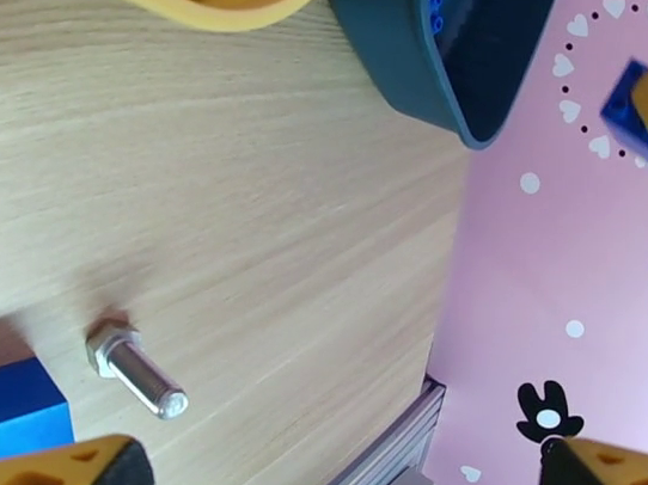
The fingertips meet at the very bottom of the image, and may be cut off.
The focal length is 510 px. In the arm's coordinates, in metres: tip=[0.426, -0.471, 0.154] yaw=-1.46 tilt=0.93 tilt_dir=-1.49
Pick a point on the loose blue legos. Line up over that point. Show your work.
Loose blue legos: pixel (10, 405)
Where the gripper would land: (47, 247)
Offset right in the picture ≈ -0.042 m
Offset up in the picture ≈ -0.038 m
Picture right, in the arm's axes = (cos(yaw), sin(yaw)) = (cos(-1.46), sin(-1.46)) = (0.111, -0.994)
Picture up, in the arm's axes = (-sin(yaw), cos(yaw)) = (0.994, 0.111)
Move = offset right × picture right + offset up × picture up = -0.042 × (0.111, -0.994) + (-0.038) × (0.994, 0.111) = (-0.042, 0.038) m
New position = tip + move = (0.426, -0.471) + (-0.042, 0.038) = (0.384, -0.433) m
Distance to move = √((-0.042)² + 0.038²) = 0.057 m
Lined up already (within 0.02 m)? 0.057 ≥ 0.02, so no
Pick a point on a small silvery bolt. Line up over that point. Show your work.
Small silvery bolt: pixel (136, 366)
Where the gripper would land: (47, 247)
Offset right in the picture ≈ 0.012 m
Offset up in the picture ≈ -0.051 m
Picture right, in the arm's axes = (cos(yaw), sin(yaw)) = (cos(-1.46), sin(-1.46)) = (0.111, -0.994)
Picture up, in the arm's axes = (-sin(yaw), cos(yaw)) = (0.994, 0.111)
Move = offset right × picture right + offset up × picture up = 0.012 × (0.111, -0.994) + (-0.051) × (0.994, 0.111) = (-0.049, -0.018) m
New position = tip + move = (0.426, -0.471) + (-0.049, -0.018) = (0.377, -0.489) m
Distance to move = √((-0.049)² + (-0.018)²) = 0.052 m
Lined up already (within 0.02 m)? 0.052 ≥ 0.02, so no
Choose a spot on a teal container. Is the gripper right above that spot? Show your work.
Teal container: pixel (482, 6)
Where the gripper would land: (47, 247)
Offset right in the picture ≈ 0.326 m
Offset up in the picture ≈ 0.065 m
Picture right, in the arm's axes = (cos(yaw), sin(yaw)) = (cos(-1.46), sin(-1.46)) = (0.111, -0.994)
Picture up, in the arm's axes = (-sin(yaw), cos(yaw)) = (0.994, 0.111)
Move = offset right × picture right + offset up × picture up = 0.326 × (0.111, -0.994) + 0.065 × (0.994, 0.111) = (0.101, -0.317) m
New position = tip + move = (0.426, -0.471) + (0.101, -0.317) = (0.527, -0.788) m
Distance to move = √(0.101² + (-0.317)²) = 0.333 m
Lined up (within 0.02 m)? 0.333 ≥ 0.02, so no
